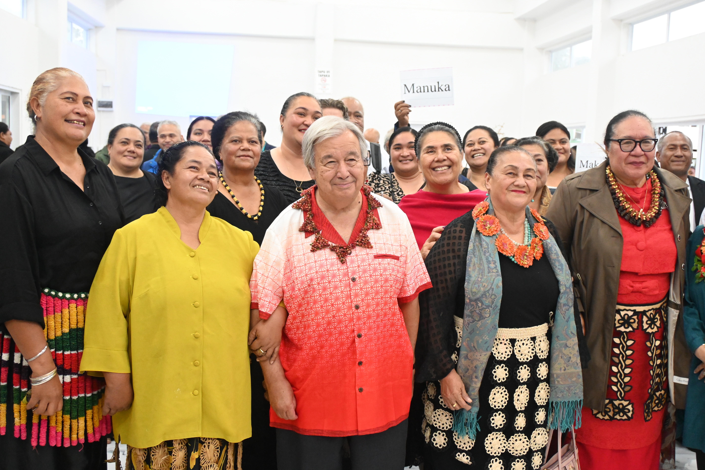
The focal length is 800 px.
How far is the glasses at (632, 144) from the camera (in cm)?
290.0
